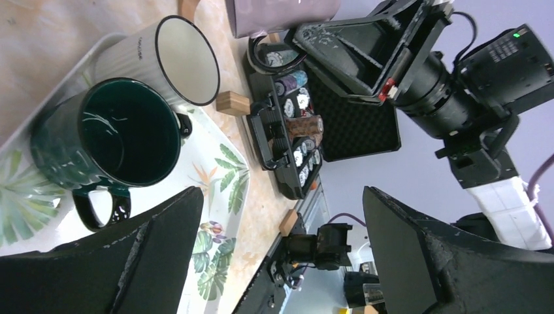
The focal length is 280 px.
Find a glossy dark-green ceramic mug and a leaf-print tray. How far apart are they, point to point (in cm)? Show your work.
Glossy dark-green ceramic mug: pixel (106, 137), depth ≈ 28.1 cm
Leaf-print tray: pixel (41, 225), depth ≈ 23.1 cm
Gap across the image ≈ 8.0 cm
Depth gap = 28.1 − 23.1 = 5.0 cm
Distance = √(gap across the image² + depth gap²) = √(8.0² + 5.0²) = 9.4 cm
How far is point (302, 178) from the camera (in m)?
0.65
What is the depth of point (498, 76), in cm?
24.9
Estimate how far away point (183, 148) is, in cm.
38.7
